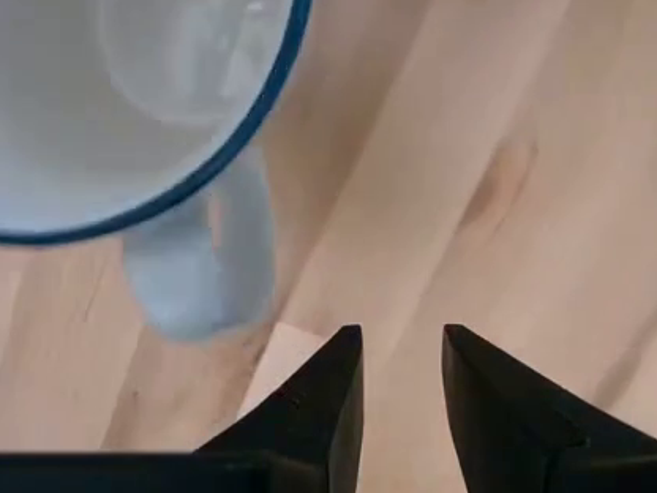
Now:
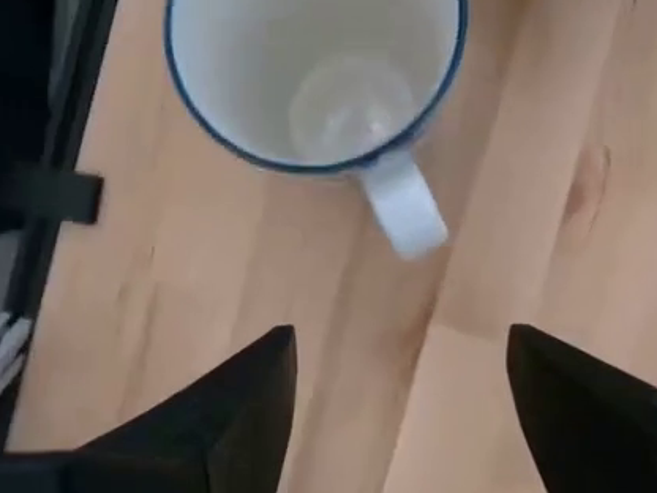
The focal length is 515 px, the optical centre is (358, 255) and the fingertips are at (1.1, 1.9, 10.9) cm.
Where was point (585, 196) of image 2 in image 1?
[494, 195]
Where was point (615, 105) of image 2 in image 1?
[561, 75]
